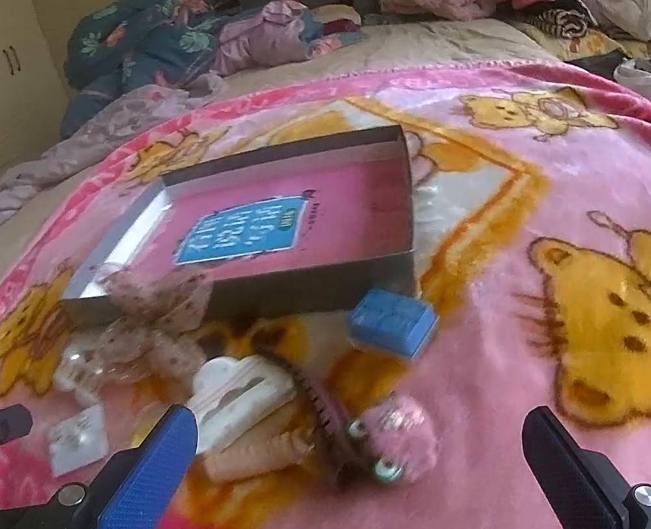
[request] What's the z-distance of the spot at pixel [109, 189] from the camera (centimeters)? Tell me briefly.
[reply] Seen from the camera, the spot at pixel [109, 189] lies at a depth of 62.1 cm.
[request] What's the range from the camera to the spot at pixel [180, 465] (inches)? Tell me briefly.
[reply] The distance from the camera to the spot at pixel [180, 465] is 3.9 in.
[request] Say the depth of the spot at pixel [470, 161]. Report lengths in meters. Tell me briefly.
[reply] The depth of the spot at pixel [470, 161] is 0.378 m.
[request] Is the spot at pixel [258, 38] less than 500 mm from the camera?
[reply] No
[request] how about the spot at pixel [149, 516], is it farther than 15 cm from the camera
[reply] No
